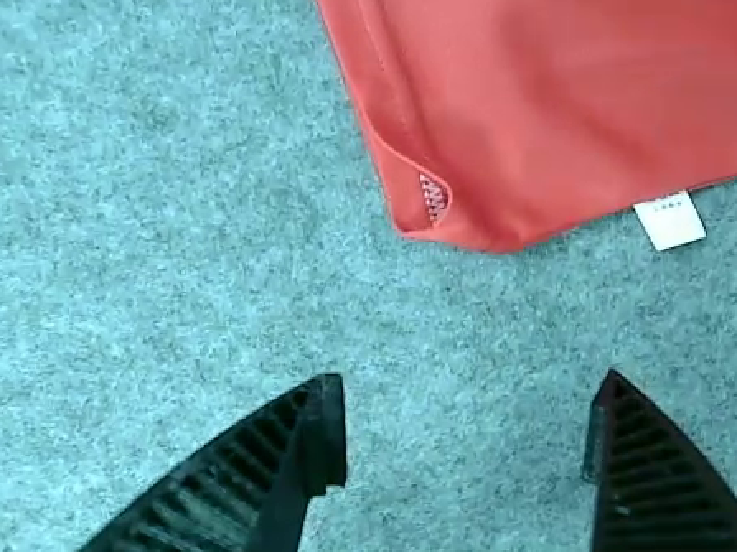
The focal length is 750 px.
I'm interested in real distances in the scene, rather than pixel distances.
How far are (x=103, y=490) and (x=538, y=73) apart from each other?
18.6 cm

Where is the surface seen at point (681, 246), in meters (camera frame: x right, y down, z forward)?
(0.093, -0.009, 0.224)

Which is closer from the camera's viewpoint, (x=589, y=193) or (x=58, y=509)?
(x=589, y=193)

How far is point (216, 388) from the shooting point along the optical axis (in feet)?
0.773

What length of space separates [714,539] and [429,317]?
0.475 ft

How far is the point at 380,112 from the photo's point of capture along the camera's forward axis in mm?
210

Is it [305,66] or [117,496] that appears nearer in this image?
[305,66]

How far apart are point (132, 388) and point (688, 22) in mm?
193

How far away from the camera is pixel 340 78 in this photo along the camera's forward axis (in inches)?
8.26

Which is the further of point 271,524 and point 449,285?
point 449,285

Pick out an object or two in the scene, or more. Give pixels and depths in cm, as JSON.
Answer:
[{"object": "white tag", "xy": [671, 221], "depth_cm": 21.9}]

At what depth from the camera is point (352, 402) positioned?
237 millimetres

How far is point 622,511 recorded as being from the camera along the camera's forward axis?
9.4 cm

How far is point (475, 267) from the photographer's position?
0.225m

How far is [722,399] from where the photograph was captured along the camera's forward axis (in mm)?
236

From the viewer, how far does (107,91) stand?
211 mm

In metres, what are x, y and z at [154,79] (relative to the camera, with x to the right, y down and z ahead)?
(-0.060, -0.055, 0.210)

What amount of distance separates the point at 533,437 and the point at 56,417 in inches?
5.95
